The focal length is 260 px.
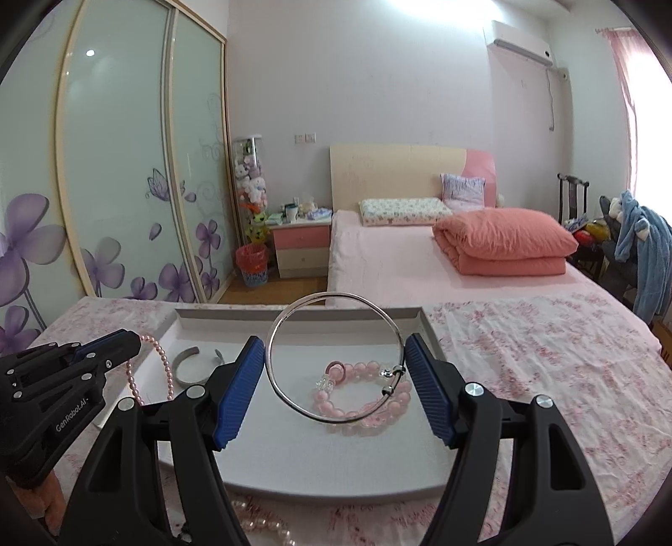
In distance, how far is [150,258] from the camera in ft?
3.69

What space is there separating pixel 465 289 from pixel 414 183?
132.3 centimetres

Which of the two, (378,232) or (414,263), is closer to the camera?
(414,263)

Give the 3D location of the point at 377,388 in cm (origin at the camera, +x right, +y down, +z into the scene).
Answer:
(4.0, 10.9, 22.6)

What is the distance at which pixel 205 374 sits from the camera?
0.25 meters

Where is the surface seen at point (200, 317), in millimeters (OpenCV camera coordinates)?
(-181, 60, 310)

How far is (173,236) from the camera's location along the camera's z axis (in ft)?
4.34

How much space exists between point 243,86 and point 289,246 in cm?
151.7

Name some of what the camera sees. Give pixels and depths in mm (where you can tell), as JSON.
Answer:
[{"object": "thin silver bangle", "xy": [277, 331]}, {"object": "cloth-covered table", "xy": [546, 357], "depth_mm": 223}, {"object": "pale pearl strand", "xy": [269, 524]}]

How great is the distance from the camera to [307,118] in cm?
187.6

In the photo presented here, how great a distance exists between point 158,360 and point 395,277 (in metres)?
0.97

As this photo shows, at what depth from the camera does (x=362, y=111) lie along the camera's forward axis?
1.84m

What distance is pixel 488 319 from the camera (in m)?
0.31

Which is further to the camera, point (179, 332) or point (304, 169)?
point (304, 169)

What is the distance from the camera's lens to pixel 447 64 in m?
1.58

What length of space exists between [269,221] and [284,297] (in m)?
0.62

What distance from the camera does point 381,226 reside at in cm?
170.2

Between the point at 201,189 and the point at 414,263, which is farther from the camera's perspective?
the point at 201,189
